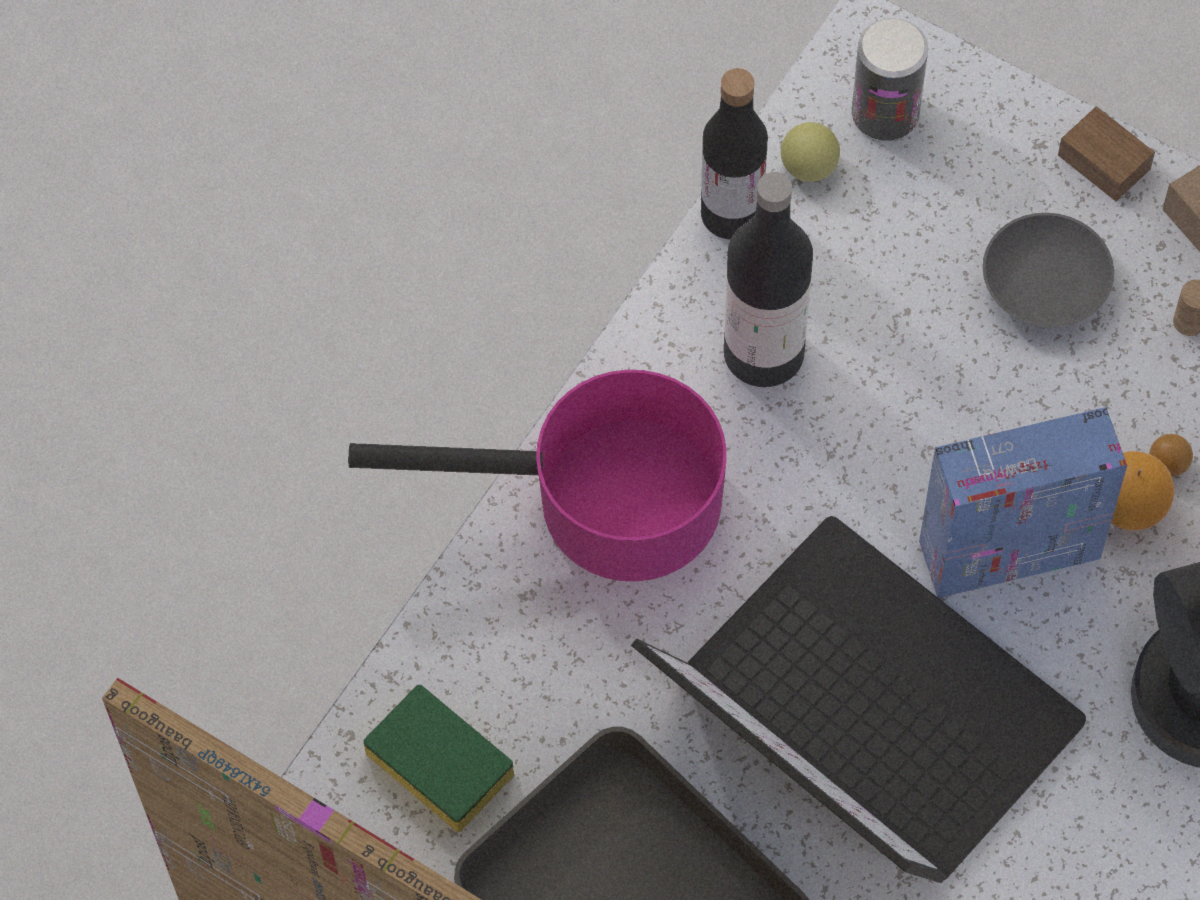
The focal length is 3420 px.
The depth at the can seen at (889, 79) is 320 cm.
The depth at the spot at pixel (655, 547) is 303 cm.
Judging by eye, the spot at pixel (214, 398) is 422 cm from the camera.
From where the picture was taken, the ball seen at (810, 151) is about 323 cm away.
The 3D distance between the can seen at (889, 79) and the sponge seen at (439, 757) comes to 77 cm.
The estimated depth of the sponge seen at (439, 757) from the camera is 299 cm.
Seen from the camera, the laptop seen at (879, 701) lies at a depth of 303 cm.
The camera's distance to the spot at pixel (976, 690) comes out to 303 cm.
